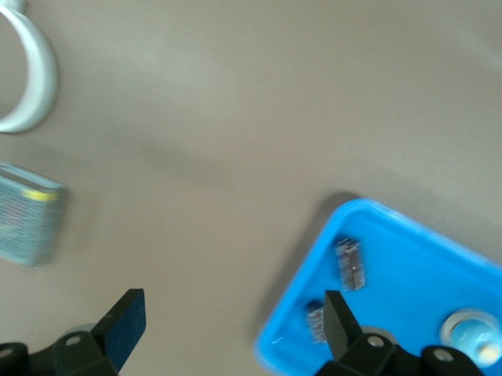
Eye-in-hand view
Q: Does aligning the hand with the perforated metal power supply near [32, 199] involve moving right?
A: nope
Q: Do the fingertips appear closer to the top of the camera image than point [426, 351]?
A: Yep.
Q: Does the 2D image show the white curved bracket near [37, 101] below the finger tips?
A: Nope.
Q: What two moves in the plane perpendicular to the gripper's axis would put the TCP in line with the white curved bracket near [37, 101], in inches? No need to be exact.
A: In the gripper's frame, pointing the fingers straight at the white curved bracket near [37, 101] calls for a shift of 11in to the left and 6in up.
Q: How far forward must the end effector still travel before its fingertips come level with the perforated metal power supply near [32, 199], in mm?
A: The forward distance from the fingertips along the gripper's axis to the perforated metal power supply near [32, 199] is 236mm.
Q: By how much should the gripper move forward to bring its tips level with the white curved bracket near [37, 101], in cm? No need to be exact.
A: Measured along the approach axis, the fingertips are short of the white curved bracket near [37, 101] by 24cm.
